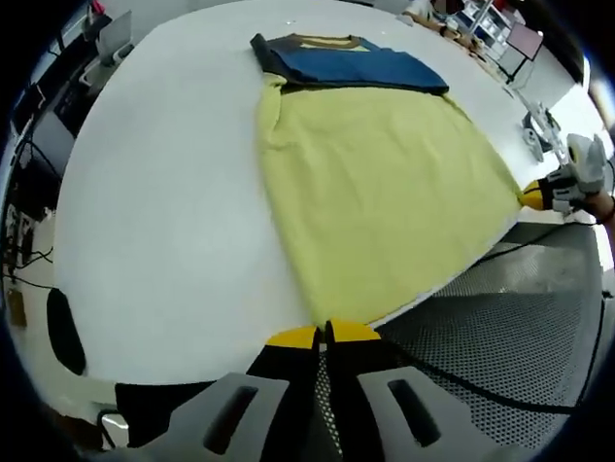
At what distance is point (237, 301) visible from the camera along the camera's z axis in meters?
0.14

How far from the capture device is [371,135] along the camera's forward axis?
191 millimetres

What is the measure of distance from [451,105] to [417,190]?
250 millimetres

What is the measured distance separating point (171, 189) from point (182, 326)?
11.6 cm

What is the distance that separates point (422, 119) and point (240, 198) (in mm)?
251

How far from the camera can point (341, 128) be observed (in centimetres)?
18.8

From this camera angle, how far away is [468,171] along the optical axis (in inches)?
8.01

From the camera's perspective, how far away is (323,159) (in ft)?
0.57

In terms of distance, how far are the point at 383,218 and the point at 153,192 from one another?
0.683 feet

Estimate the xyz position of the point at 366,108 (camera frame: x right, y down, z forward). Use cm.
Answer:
(6.9, -14.4, 20.5)

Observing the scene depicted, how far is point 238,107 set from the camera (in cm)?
18.5

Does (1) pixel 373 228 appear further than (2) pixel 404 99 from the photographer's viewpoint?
No

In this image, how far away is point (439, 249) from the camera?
16.5cm

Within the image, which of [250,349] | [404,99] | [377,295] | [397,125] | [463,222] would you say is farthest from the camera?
[404,99]

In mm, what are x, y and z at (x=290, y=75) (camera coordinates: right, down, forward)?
(-22, -180, 189)

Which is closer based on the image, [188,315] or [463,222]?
[188,315]

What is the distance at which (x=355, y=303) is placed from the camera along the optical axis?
144mm

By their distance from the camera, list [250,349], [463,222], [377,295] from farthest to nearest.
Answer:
[463,222]
[377,295]
[250,349]

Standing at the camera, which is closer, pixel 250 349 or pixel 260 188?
pixel 250 349

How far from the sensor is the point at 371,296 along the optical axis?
147mm

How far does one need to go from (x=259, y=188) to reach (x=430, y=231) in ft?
0.52

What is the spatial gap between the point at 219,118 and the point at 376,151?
0.17 metres

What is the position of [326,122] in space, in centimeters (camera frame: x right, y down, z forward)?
(1.9, -11.0, 18.8)
